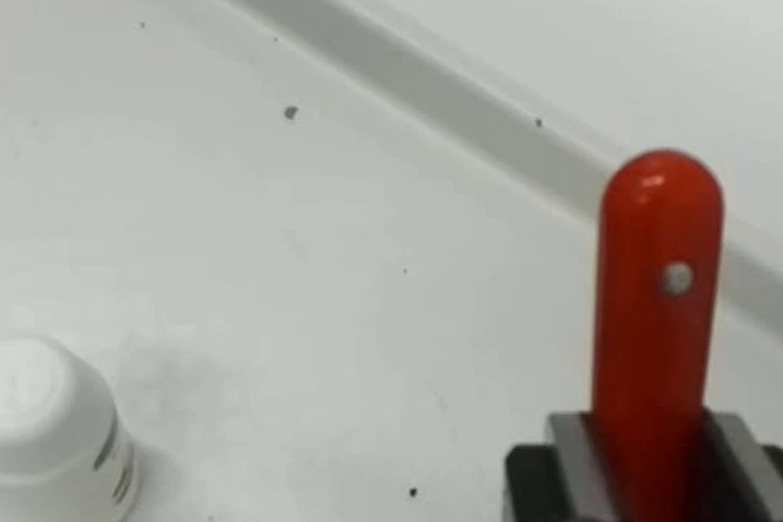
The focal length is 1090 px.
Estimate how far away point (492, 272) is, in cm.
36.6
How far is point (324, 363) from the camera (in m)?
0.34
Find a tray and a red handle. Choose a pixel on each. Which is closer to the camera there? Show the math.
Tray: at (30, 109), depth ~ 36.7 cm
Red handle: at (659, 218), depth ~ 15.2 cm
Comparison: 15.2 < 36.7
Closer to the camera: red handle
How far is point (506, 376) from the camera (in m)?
0.35
